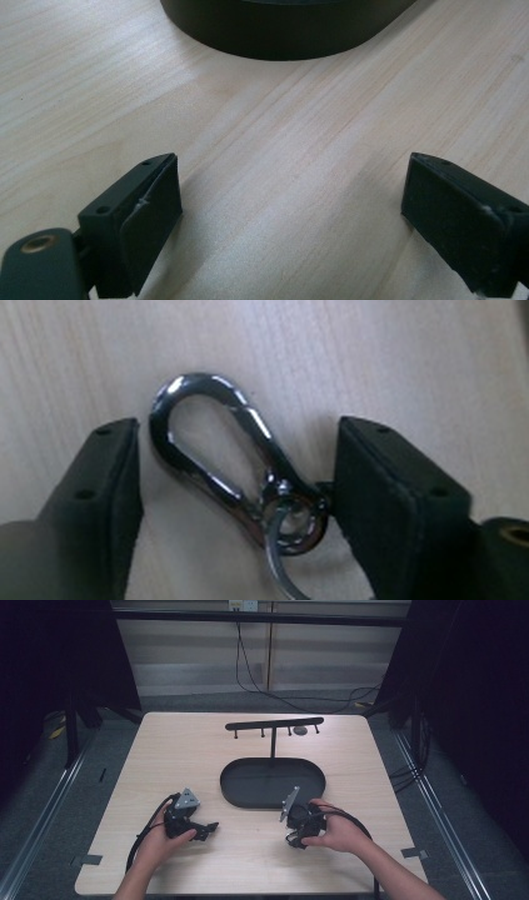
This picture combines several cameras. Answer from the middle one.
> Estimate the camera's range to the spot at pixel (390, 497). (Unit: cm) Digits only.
7.5
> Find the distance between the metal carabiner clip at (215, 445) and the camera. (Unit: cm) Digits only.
11.1
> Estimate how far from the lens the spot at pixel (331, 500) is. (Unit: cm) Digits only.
11.0
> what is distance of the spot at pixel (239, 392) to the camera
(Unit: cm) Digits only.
10.9
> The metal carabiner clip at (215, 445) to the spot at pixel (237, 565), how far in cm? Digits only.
2.9
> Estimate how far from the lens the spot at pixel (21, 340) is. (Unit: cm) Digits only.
10.1
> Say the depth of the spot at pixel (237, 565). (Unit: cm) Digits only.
11.5
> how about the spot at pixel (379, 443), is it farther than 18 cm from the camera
No
